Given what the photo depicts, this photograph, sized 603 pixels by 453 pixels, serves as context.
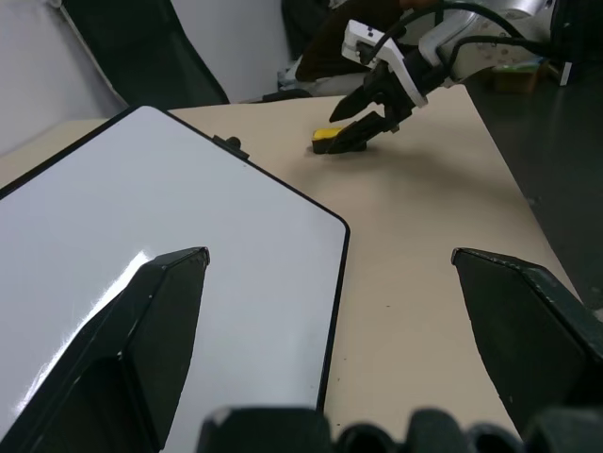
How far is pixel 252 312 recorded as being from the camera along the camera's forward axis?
0.219m

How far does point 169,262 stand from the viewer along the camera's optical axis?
79mm

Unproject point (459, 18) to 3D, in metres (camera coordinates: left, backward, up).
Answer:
(-0.147, -0.342, 0.196)

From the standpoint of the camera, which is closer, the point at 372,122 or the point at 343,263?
the point at 343,263

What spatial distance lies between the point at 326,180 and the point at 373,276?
15.5 cm

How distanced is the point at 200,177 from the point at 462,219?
0.227m

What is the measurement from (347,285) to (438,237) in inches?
3.72

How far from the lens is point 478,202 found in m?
0.346

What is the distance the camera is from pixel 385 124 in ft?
1.362

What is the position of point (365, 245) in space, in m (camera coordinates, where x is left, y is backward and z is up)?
(-0.054, -0.315, -0.015)

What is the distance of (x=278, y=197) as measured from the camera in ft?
0.990

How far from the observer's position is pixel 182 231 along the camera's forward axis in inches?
9.04

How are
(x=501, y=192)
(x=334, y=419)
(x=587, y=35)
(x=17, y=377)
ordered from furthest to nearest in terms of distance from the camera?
(x=501, y=192)
(x=587, y=35)
(x=334, y=419)
(x=17, y=377)

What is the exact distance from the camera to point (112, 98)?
0.855 m

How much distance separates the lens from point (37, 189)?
196 millimetres

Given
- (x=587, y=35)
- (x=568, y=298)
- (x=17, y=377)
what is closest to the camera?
(x=568, y=298)

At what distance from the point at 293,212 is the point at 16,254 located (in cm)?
18.2

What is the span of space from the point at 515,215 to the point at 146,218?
301 mm

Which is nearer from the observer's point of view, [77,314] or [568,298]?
[568,298]

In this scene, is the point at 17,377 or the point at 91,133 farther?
the point at 91,133

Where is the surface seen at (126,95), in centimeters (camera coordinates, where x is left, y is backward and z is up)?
(39.7, -83.6, 30.2)

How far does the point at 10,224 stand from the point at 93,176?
5.4 cm

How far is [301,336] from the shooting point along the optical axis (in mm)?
225
